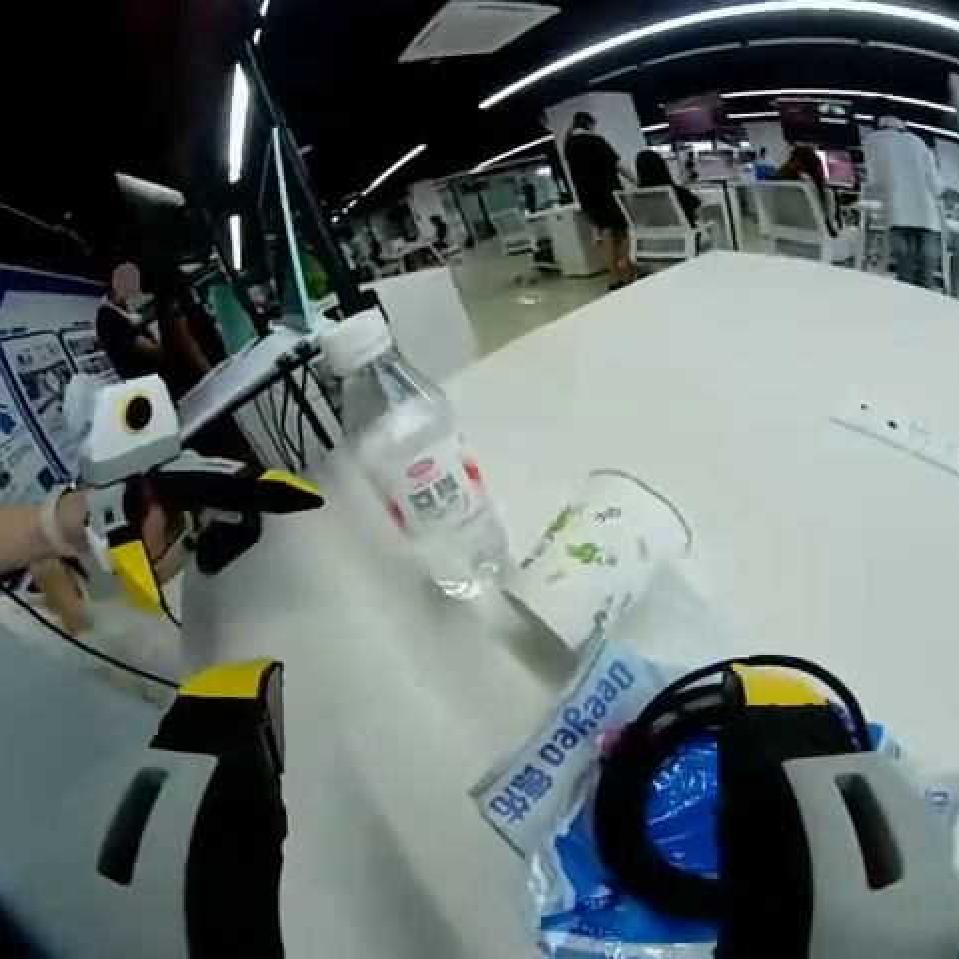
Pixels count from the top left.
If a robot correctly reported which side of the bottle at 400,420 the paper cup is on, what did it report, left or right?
right
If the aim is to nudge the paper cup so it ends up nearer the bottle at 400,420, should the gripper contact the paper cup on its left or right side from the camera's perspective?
right
